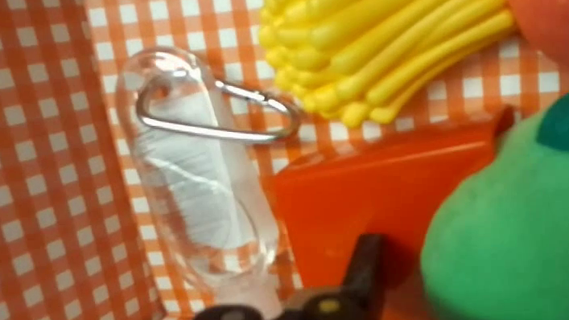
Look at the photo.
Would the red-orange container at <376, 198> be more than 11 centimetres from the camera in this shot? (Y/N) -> Y
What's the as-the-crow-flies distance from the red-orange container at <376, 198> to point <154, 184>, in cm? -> 9.5 centimetres
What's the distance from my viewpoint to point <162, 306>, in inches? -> 10.1 inches
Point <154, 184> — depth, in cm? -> 22.1 centimetres
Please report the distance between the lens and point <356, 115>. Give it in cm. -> 17.6 centimetres
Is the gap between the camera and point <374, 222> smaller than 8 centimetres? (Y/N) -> N
